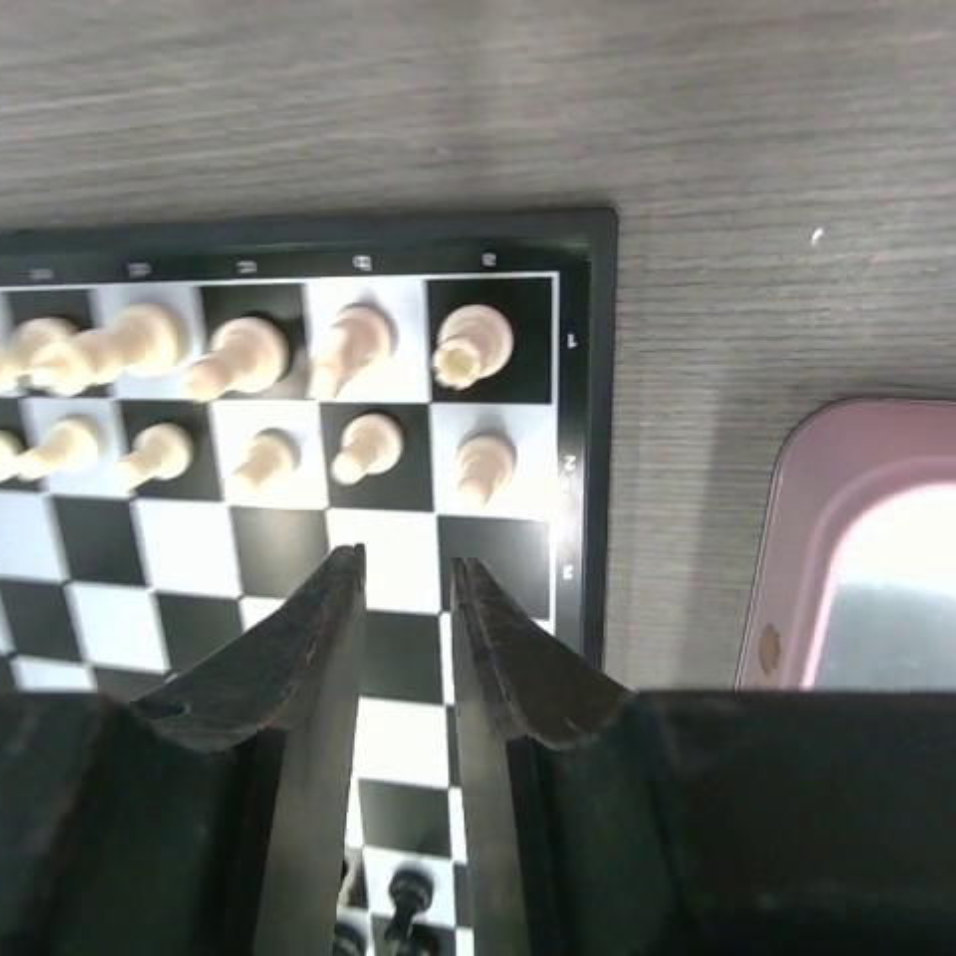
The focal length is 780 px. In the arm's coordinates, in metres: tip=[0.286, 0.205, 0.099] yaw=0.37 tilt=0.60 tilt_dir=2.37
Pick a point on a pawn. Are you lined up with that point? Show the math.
Pawn: at (373, 437)
Spot straight below the gripper: (467, 480)
Gap right in the picture ≈ -0.026 m
Gap up in the picture ≈ 0.009 m
Picture right, in the arm's axes = (cos(yaw), sin(yaw)) = (cos(0.37), sin(0.37)) = (0.932, 0.362)
Picture up, in the arm's axes = (-sin(yaw), cos(yaw)) = (-0.362, 0.932)
Move = gap right * picture right + gap up * picture up = -0.026 * (0.932, 0.362) + 0.009 * (-0.362, 0.932) = (-0.027, -0.001) m
New position = tip + move = (0.286, 0.205) + (-0.027, -0.001) = (0.259, 0.204) m
Length of the move = sqrt((-0.027)^2 + (-0.001)^2) = 0.027 m
Lined up (within 0.02 m)? 0.027 >= 0.02, so no
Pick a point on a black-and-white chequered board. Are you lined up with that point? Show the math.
Black-and-white chequered board: at (64, 582)
Spot straight below the gripper: (467, 480)
Gap right in the picture ≈ -0.136 m
Gap up in the picture ≈ -0.051 m
Picture right, in the arm's axes = (cos(yaw), sin(yaw)) = (cos(0.37), sin(0.37)) = (0.932, 0.362)
Picture up, in the arm's axes = (-sin(yaw), cos(yaw)) = (-0.362, 0.932)
Move = gap right * picture right + gap up * picture up = -0.136 * (0.932, 0.362) + (-0.051) * (-0.362, 0.932) = (-0.108, -0.097) m
New position = tip + move = (0.286, 0.205) + (-0.108, -0.097) = (0.178, 0.108) m
Length of the move = sqrt((-0.108)^2 + (-0.097)^2) = 0.145 m
Lined up (within 0.02 m)? 0.145 >= 0.02, so no
